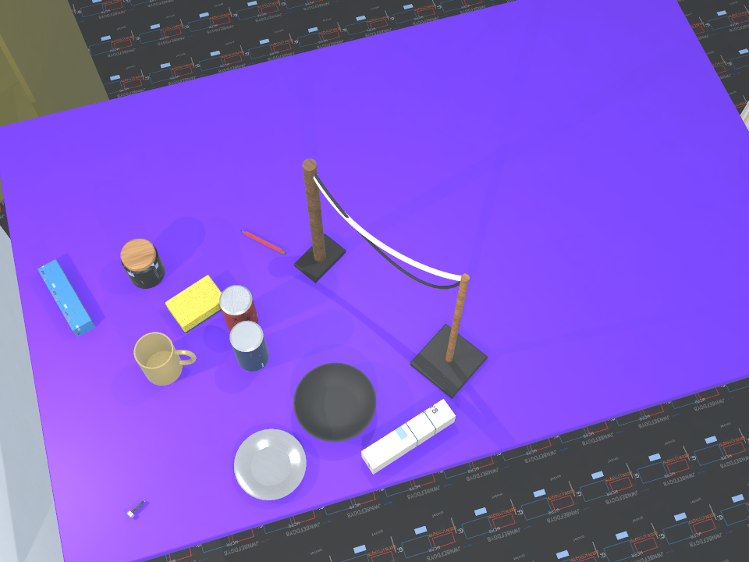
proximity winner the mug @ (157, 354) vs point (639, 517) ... The mug @ (157, 354)
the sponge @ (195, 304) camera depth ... 2.03 m
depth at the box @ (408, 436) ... 1.90 m
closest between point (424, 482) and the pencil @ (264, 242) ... The pencil @ (264, 242)
